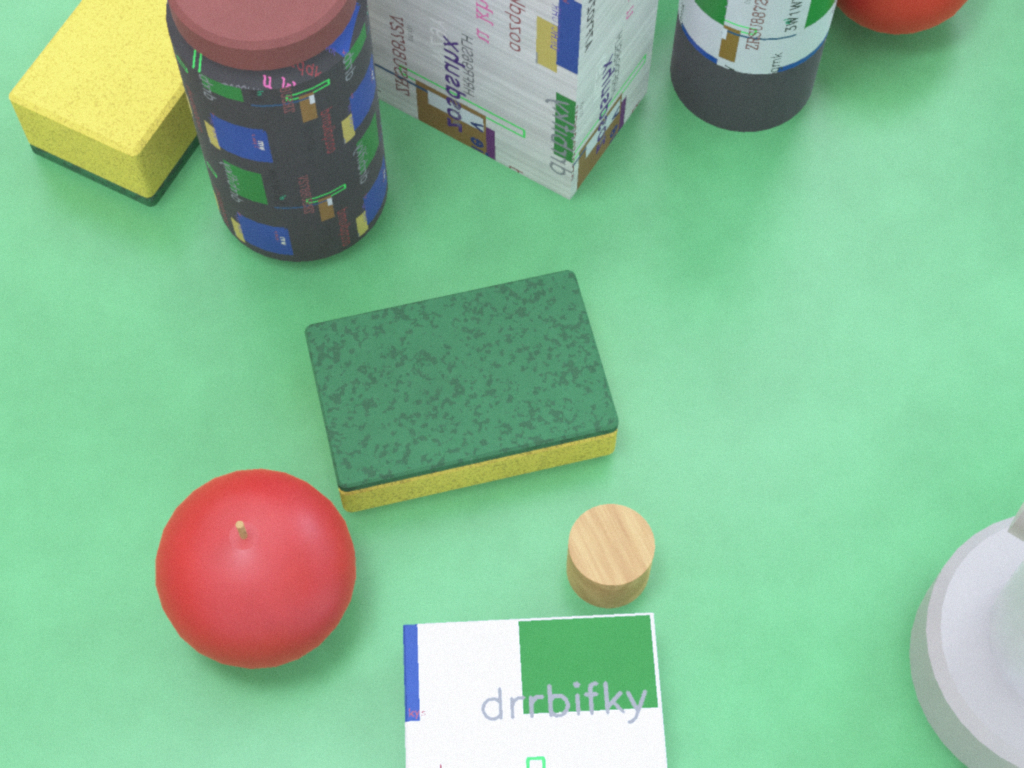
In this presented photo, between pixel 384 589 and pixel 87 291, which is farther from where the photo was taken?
pixel 87 291

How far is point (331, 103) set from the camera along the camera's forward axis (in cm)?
59.2

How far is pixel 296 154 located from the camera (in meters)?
0.608

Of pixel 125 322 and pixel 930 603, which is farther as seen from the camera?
pixel 125 322

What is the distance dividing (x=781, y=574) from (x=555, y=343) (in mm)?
117

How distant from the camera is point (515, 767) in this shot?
1.863 ft

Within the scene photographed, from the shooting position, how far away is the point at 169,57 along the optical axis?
0.676 m

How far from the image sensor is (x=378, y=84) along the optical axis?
705 mm

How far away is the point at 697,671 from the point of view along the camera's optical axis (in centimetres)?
61.0

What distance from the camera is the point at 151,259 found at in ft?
2.237

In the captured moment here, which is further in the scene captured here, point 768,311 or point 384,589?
point 768,311

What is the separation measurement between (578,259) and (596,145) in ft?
0.152

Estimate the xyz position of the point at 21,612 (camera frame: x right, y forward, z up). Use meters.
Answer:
(-0.175, 0.619, -0.081)

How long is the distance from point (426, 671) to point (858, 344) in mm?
214

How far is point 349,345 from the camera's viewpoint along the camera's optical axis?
63.6 cm

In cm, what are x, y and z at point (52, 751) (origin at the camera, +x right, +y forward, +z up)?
(-15.8, 59.7, -12.6)

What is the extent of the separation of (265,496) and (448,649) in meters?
0.080
